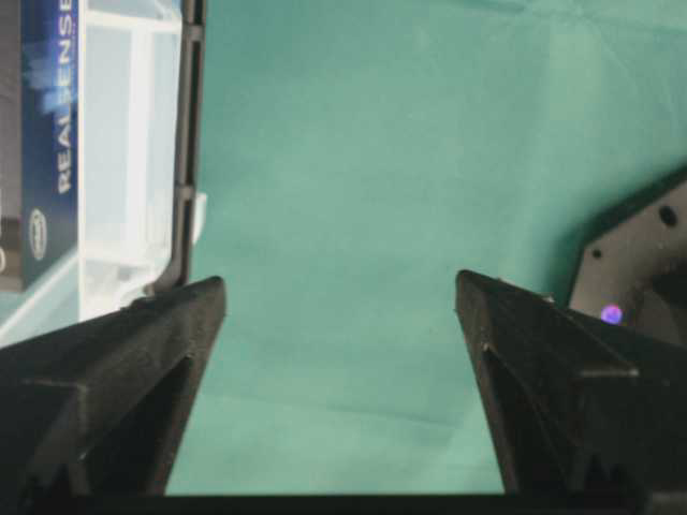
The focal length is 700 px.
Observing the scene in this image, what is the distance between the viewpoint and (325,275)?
1.300ft

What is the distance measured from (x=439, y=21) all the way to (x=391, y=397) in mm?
217

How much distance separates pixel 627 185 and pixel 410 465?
0.213 m

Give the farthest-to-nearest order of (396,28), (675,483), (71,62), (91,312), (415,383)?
(415,383) > (396,28) > (71,62) > (91,312) > (675,483)

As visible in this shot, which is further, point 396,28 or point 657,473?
point 396,28

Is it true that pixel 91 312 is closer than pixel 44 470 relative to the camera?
No

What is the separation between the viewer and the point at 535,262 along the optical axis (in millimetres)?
391

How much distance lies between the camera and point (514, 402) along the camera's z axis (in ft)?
0.421

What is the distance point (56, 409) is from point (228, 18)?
29.6 cm

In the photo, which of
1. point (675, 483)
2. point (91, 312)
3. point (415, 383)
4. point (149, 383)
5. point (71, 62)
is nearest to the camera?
point (675, 483)

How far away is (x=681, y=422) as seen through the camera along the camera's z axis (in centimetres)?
8.1

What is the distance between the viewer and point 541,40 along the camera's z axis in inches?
13.66

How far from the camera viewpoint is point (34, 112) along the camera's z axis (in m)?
0.261

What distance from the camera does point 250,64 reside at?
35.5 centimetres

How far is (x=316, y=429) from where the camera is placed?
1.423 feet

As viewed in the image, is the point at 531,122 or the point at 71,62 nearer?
the point at 71,62

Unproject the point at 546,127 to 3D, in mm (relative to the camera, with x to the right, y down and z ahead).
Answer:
(108, -73, 363)

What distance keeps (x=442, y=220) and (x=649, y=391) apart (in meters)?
0.298

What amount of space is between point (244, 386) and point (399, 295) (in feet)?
0.363

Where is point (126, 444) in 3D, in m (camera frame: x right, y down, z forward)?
(-0.037, 0.031, 0.121)

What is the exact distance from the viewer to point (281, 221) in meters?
0.385

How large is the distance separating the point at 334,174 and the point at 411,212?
0.155ft

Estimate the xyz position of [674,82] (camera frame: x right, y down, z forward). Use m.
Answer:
(0.169, -0.094, 0.352)
